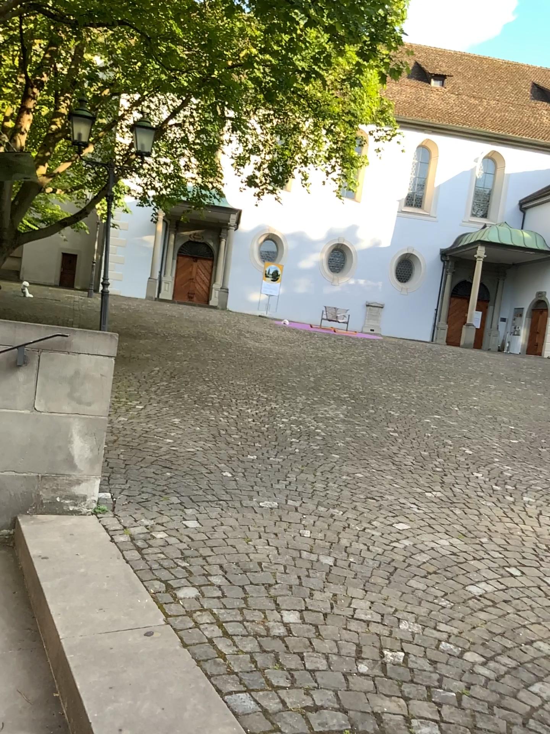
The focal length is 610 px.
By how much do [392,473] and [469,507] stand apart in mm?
766

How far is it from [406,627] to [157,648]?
0.95 metres

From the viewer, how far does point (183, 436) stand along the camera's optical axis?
16.0 ft

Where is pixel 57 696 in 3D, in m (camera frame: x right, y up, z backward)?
(-0.63, -0.98, -1.78)

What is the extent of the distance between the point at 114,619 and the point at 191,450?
8.23ft

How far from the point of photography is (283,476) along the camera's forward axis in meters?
4.20

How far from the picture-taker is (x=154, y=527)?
295 cm

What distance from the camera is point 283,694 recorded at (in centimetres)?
175

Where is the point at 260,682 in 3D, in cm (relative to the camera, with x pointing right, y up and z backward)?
(-4, -94, -179)

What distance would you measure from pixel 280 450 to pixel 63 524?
2281mm

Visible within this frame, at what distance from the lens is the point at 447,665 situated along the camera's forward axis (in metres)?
2.06

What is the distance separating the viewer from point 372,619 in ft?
7.58

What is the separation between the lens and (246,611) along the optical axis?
2223 mm

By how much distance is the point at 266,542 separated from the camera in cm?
296

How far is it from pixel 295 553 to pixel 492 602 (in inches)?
34.7

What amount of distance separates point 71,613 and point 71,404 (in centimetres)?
123

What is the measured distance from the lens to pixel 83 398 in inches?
122

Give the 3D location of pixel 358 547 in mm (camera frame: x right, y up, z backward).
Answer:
(419, -938, -3053)
